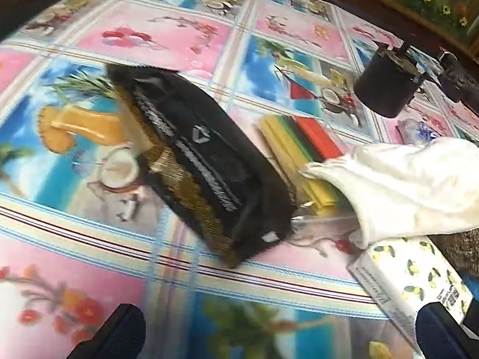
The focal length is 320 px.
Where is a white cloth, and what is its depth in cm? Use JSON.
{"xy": [437, 188], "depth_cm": 17.3}
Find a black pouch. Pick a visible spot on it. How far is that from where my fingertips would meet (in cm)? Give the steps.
Where the fingertips would meet: pixel (279, 295), depth ≈ 13.1 cm
Black pouch: pixel (196, 157), depth ≈ 15.2 cm
Ahead = object depth − fingertip depth = 15.2 − 13.1 = 2.1 cm
Right of the fingertips ≈ -4.0 cm
Down from the fingertips ≈ -6.1 cm
Straight-line distance = √(ahead² + right² + down²) = √(2.1² + (-4.0)² + (-6.1)²) = 7.6 cm
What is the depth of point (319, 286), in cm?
16.8
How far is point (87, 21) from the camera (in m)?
0.226
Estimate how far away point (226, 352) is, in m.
0.130
